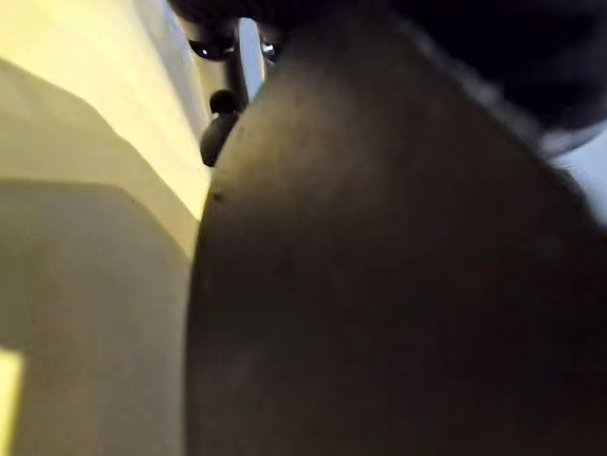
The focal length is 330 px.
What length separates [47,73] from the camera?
110 millimetres

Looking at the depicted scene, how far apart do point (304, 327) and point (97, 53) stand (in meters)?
0.116

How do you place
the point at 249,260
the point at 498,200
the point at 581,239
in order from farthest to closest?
the point at 249,260 > the point at 581,239 > the point at 498,200

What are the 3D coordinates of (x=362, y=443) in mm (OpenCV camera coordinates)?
(11, 39, 59)

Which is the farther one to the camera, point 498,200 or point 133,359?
point 133,359

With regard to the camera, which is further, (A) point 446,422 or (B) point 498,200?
(A) point 446,422

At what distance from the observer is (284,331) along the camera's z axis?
3.93 inches

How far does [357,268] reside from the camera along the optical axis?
89 mm

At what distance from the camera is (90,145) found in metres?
0.104

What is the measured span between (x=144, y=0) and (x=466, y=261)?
0.188 meters

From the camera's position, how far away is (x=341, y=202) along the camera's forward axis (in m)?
0.073

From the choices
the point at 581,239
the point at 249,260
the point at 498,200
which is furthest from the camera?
the point at 249,260

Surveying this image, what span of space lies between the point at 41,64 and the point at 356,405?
13.1 cm

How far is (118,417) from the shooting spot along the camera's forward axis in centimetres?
10.1

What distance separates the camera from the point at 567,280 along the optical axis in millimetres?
70

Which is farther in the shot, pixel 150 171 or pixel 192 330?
pixel 150 171

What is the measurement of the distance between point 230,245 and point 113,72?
9.3 cm

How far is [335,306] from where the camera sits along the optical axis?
0.300 feet

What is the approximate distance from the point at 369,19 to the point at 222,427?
80 mm

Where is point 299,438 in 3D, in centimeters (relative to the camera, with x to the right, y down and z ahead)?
(-0.1, 4.3, 6.6)

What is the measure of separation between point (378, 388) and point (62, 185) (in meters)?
0.097

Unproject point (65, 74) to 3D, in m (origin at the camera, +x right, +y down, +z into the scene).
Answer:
(-0.078, -0.050, 0.111)

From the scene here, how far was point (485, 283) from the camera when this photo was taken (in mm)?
78
